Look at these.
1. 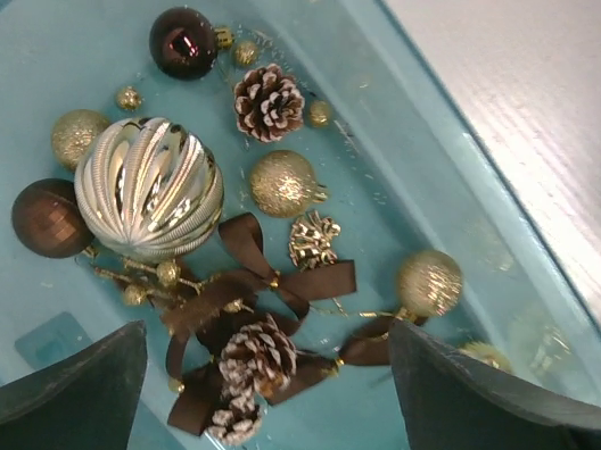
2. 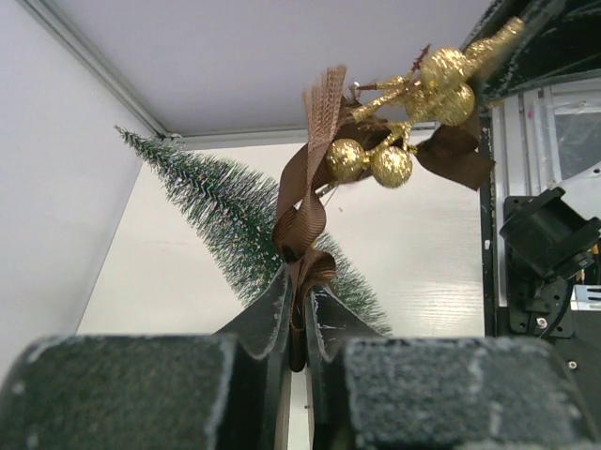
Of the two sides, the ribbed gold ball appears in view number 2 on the right.
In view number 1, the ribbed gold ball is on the left.
